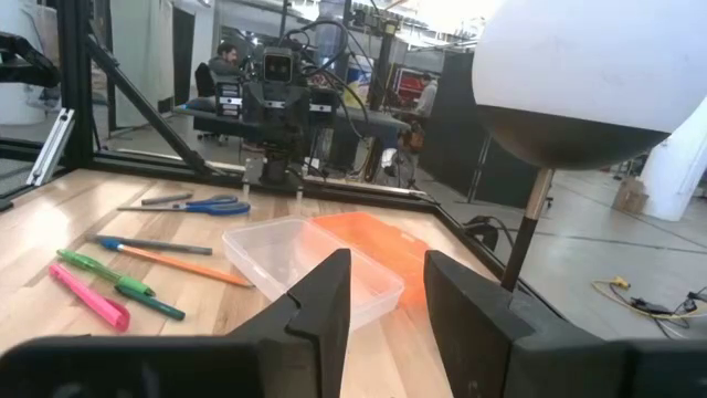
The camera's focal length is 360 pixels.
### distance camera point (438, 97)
465.4 cm

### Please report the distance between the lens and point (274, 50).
55.7 cm

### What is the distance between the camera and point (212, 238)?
51.6 cm

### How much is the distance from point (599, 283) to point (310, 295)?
354.0 cm

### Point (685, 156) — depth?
430.6 cm

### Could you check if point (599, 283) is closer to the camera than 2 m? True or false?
false

